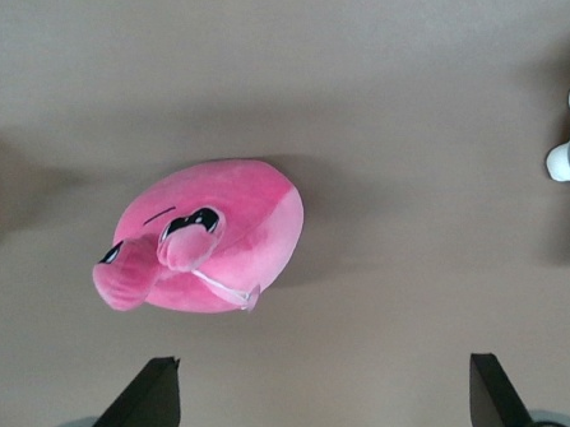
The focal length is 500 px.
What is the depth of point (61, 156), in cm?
54.9
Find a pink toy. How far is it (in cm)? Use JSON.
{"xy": [208, 236], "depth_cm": 37.5}
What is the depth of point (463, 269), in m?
0.581
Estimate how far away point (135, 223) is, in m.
0.436
